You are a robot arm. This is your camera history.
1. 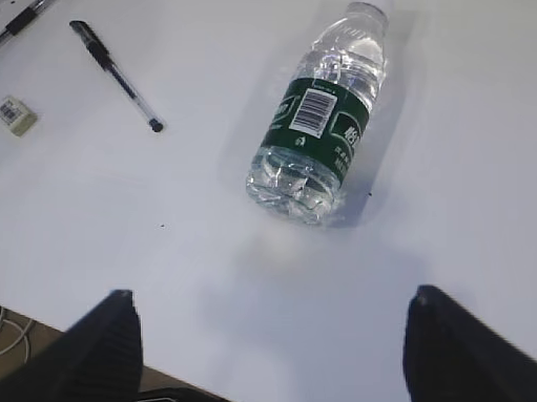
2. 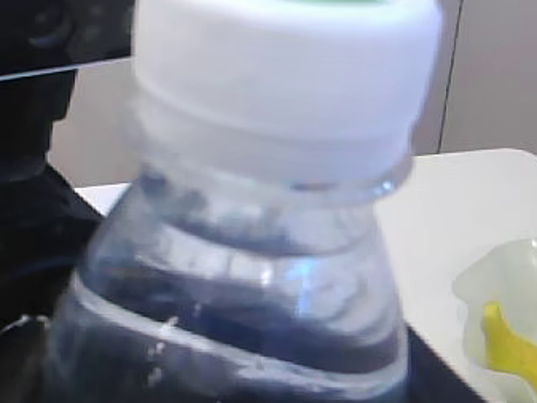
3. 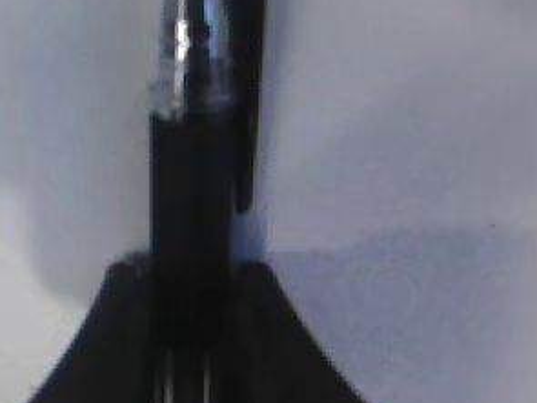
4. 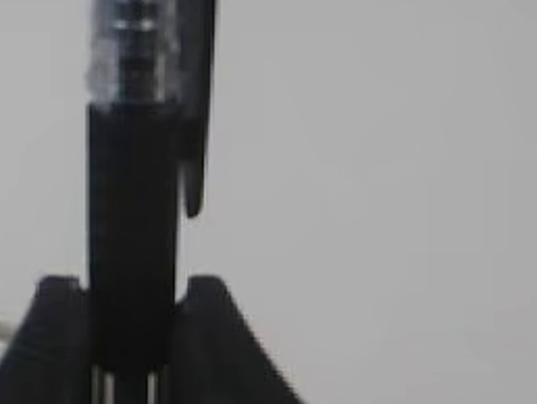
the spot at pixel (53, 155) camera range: 48.5 centimeters.
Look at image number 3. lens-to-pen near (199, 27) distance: 10.2 centimeters.
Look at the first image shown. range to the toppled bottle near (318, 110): 32.6 centimeters.
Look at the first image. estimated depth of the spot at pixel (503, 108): 36.3 centimeters.
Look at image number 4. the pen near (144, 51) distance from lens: 10.0 centimeters.
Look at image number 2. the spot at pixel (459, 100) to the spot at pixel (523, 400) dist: 115.1 centimeters.
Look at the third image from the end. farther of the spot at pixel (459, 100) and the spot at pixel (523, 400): The spot at pixel (459, 100).
